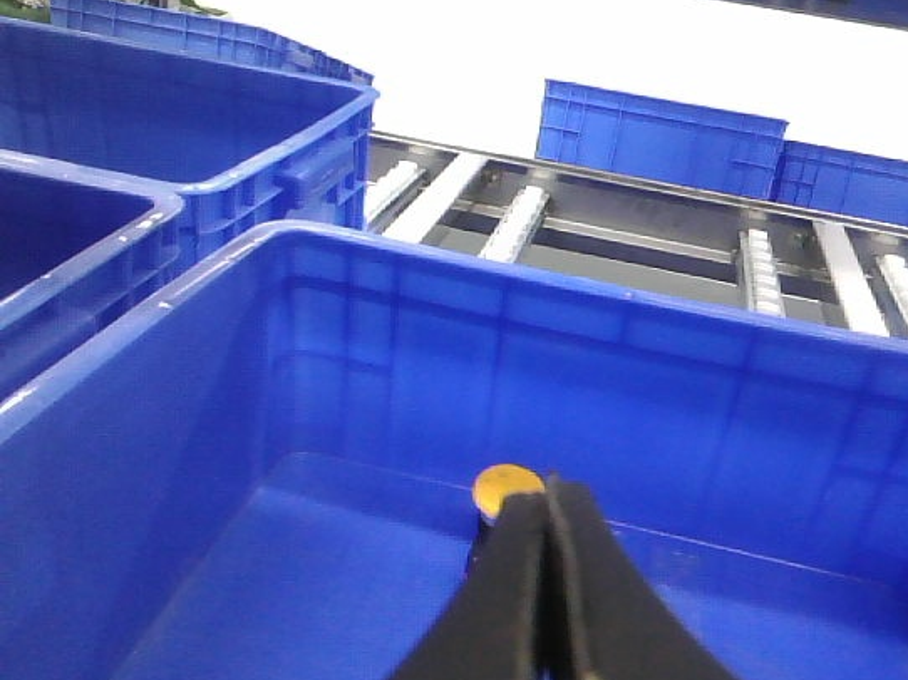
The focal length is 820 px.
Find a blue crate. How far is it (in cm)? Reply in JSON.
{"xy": [664, 141], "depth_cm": 147.1}
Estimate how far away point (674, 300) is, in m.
0.459
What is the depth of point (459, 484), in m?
0.527
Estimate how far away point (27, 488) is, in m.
0.300
